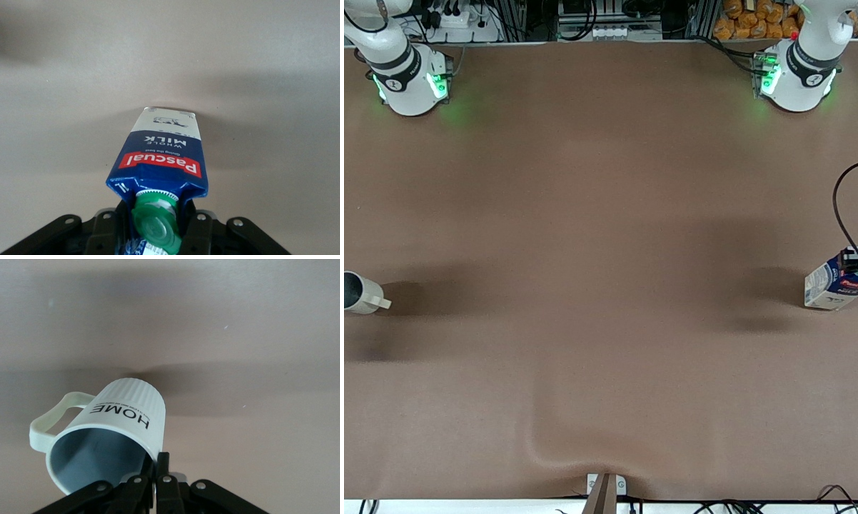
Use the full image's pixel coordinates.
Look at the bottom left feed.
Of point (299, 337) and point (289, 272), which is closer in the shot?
point (289, 272)

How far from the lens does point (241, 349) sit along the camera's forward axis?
23.8 cm

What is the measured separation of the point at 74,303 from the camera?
0.22 metres

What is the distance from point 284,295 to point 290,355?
68 millimetres

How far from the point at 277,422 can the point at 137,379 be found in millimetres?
206

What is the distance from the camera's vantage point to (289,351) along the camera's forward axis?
23.6 centimetres

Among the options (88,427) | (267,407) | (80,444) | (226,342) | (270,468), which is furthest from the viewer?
(270,468)

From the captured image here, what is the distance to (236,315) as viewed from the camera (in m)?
0.22

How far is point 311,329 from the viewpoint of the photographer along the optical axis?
224 millimetres

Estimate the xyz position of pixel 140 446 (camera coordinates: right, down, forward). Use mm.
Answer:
(-35, 65, 228)

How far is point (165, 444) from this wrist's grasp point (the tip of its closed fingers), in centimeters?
15.4

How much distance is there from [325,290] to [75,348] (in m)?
0.28

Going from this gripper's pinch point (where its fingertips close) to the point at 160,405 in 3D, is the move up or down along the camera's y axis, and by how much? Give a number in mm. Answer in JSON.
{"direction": "up", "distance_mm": 41}

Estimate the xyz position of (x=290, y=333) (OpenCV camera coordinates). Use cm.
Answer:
(13.2, -6.0, 22.7)

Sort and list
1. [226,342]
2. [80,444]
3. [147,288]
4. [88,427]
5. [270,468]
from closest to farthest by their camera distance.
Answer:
[88,427] < [80,444] < [147,288] < [226,342] < [270,468]

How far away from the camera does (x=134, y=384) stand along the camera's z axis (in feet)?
0.65

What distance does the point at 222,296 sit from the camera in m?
0.21

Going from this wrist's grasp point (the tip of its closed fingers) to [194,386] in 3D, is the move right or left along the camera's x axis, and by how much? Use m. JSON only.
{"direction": "right", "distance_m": 0.040}

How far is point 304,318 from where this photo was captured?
218 mm

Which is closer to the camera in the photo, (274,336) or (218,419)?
(274,336)

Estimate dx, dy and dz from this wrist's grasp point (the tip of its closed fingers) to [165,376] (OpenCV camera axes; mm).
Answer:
(4, -74, 95)

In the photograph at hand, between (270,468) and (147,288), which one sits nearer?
(147,288)

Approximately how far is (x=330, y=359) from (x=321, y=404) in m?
0.06

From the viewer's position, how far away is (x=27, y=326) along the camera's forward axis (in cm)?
23.5

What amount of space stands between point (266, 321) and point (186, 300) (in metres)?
0.09

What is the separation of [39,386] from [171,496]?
258 mm

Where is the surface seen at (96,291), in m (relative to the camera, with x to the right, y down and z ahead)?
(-0.079, -0.101, 0.214)
